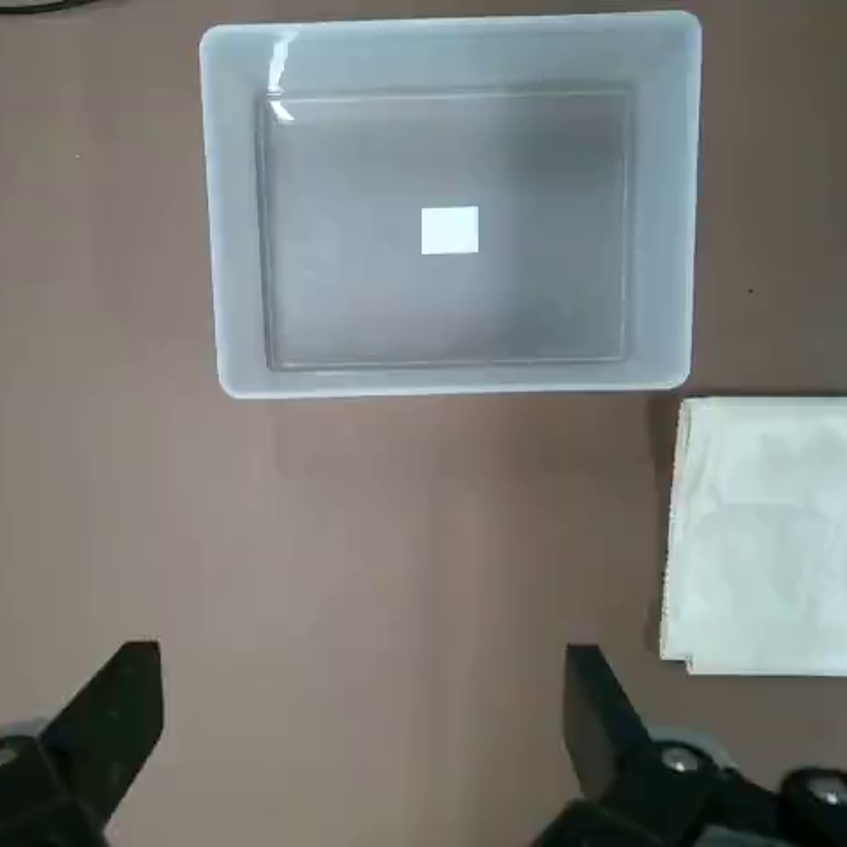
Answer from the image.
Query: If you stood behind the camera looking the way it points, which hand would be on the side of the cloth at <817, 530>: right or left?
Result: right
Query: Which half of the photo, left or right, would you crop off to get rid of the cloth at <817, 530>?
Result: right
